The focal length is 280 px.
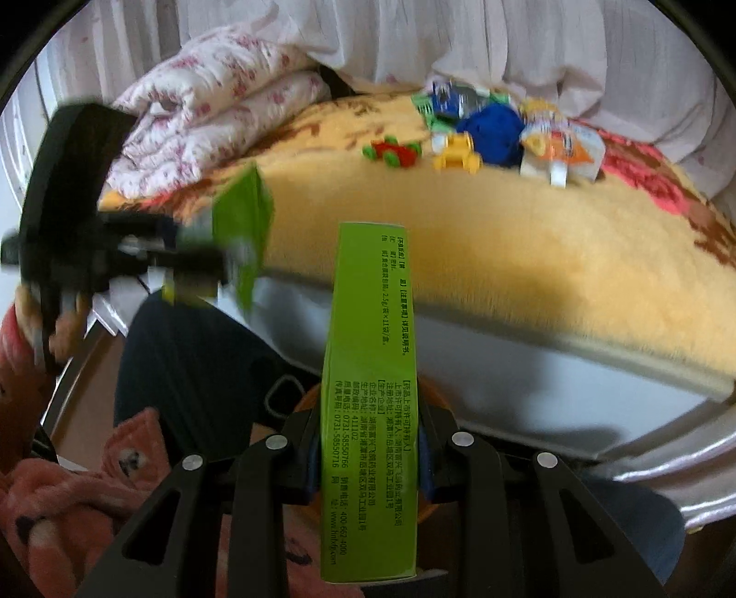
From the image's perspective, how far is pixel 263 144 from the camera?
1.575ft

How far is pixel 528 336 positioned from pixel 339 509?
0.18m

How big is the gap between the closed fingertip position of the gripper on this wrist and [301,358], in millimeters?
474

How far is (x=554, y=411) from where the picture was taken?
1.032 ft

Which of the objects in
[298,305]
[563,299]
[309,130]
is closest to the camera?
[563,299]

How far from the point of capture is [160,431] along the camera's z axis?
20.3 centimetres

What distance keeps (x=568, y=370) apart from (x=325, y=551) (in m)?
0.27

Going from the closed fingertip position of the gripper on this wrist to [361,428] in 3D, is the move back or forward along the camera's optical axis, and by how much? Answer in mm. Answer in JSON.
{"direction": "back", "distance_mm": 44}

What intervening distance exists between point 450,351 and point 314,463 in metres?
0.25

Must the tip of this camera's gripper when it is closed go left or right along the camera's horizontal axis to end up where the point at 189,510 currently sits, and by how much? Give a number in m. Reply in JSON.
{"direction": "left", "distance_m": 0.044}

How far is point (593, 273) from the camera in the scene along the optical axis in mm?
143

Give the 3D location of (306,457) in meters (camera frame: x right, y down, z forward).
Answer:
(-0.019, 0.041, 0.074)

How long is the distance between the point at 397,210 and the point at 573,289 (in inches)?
5.57

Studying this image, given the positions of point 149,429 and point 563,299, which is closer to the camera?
point 563,299

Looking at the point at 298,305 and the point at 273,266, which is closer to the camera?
the point at 273,266

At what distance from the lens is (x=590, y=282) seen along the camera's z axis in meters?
0.14

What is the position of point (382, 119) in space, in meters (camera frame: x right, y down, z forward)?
(0.021, -0.362, 0.421)

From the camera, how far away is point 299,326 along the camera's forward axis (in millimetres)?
449

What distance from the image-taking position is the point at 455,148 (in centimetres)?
23.0

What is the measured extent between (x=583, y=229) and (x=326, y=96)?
795 mm

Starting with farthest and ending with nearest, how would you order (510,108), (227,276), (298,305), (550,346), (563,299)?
(298,305) → (510,108) → (550,346) → (563,299) → (227,276)

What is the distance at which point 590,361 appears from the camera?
0.18 metres

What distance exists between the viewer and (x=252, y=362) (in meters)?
0.39

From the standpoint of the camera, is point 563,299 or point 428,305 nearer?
point 563,299

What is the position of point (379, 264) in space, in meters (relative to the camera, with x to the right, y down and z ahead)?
(0.004, -0.022, 0.114)

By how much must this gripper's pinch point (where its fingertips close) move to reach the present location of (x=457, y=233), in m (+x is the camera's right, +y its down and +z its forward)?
(0.059, -0.096, 0.056)

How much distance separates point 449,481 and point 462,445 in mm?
12
